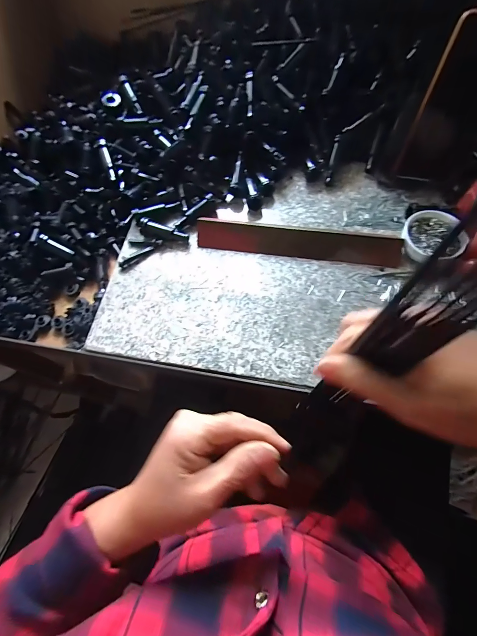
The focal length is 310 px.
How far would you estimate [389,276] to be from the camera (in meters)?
0.389

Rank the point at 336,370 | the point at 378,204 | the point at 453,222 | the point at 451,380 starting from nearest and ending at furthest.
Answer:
the point at 451,380, the point at 336,370, the point at 453,222, the point at 378,204

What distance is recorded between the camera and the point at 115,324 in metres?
0.382

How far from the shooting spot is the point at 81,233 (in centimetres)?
44.0

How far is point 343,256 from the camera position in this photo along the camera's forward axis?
0.416 m

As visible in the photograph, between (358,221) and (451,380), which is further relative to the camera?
(358,221)

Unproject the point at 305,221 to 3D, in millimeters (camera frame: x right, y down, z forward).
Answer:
(96, -137, 438)

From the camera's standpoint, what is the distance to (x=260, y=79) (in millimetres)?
437

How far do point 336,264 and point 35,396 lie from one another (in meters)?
1.279

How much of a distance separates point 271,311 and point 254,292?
3.3 cm

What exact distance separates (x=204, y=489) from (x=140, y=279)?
282mm

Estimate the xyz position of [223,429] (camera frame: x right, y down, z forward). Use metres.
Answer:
(-0.011, 0.077, 0.214)

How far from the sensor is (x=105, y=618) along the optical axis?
193 millimetres

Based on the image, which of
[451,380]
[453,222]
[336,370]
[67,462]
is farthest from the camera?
[67,462]

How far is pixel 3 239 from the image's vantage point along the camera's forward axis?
0.401m

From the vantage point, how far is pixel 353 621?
199 mm

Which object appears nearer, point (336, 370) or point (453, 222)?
point (336, 370)

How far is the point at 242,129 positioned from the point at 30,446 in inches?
49.80

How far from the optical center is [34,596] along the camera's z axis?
0.228 metres

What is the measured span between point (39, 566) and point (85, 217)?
39.7 cm

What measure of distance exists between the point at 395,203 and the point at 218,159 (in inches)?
10.20

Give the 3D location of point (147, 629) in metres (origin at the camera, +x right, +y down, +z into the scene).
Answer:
(-0.057, 0.195, 0.193)

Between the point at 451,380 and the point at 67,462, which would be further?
the point at 67,462
